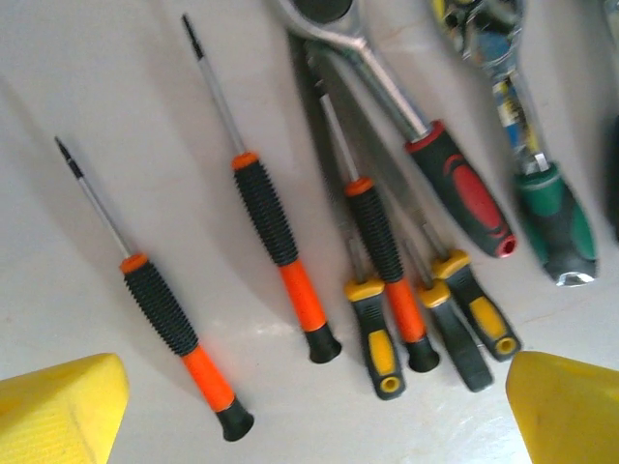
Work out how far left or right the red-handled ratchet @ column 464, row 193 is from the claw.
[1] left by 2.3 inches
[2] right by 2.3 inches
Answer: [2] right by 2.3 inches
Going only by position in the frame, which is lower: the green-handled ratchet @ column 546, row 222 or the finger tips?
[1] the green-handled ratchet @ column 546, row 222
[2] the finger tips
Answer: [2] the finger tips
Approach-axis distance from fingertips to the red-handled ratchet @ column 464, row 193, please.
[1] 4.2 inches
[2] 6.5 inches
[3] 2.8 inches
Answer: [3] 2.8 inches
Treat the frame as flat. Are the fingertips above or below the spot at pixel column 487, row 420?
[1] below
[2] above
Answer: [2] above
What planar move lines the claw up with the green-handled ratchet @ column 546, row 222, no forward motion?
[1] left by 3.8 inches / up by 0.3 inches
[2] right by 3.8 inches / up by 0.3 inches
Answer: [2] right by 3.8 inches / up by 0.3 inches
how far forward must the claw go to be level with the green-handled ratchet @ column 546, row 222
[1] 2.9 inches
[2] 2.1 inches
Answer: [1] 2.9 inches
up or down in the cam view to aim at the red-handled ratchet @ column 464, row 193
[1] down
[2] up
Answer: [2] up
